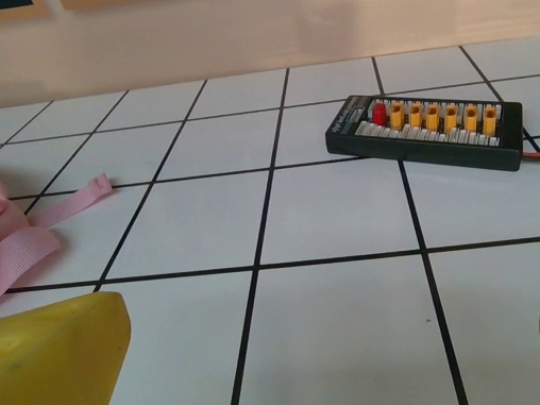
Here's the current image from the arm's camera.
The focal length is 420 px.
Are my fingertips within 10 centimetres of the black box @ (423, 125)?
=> Nope
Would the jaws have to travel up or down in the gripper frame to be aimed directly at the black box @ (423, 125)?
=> down
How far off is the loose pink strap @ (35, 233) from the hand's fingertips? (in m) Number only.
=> 0.266
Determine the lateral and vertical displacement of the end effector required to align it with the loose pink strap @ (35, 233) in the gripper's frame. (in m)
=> left by 0.193, down by 0.096
